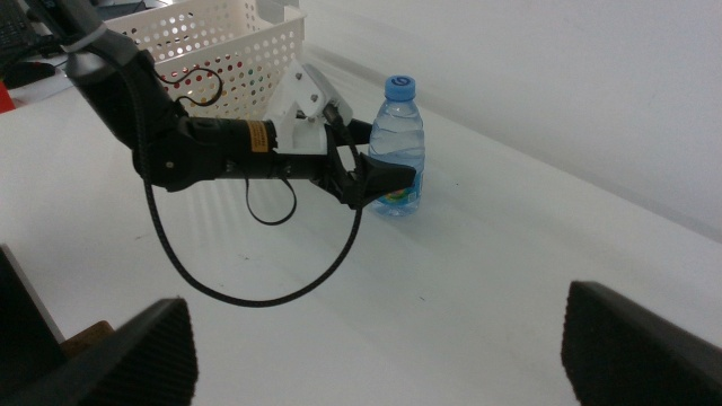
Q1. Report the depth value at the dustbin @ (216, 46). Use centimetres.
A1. 64.8

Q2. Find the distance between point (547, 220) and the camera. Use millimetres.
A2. 610

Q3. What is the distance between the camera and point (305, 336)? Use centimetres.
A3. 47.6

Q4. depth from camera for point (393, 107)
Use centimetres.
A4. 53.1

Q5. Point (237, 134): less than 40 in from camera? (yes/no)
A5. Yes

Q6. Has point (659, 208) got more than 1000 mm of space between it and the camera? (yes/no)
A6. No

